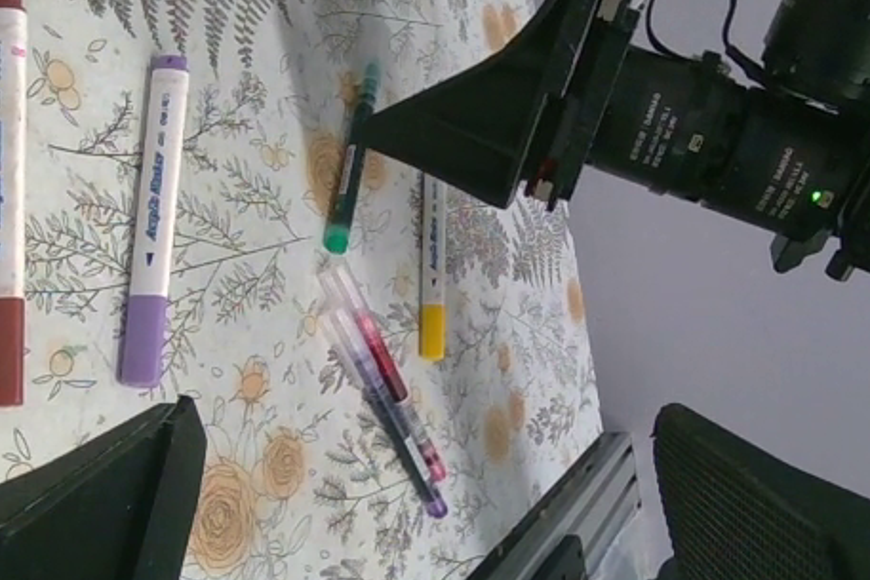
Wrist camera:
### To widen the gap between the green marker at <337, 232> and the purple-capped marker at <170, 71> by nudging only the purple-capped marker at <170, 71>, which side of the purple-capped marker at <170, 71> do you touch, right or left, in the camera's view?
Right

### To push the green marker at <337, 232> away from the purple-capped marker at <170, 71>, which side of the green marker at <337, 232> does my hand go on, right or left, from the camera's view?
Left

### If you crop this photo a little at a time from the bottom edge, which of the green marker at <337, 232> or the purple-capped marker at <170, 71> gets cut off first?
The green marker

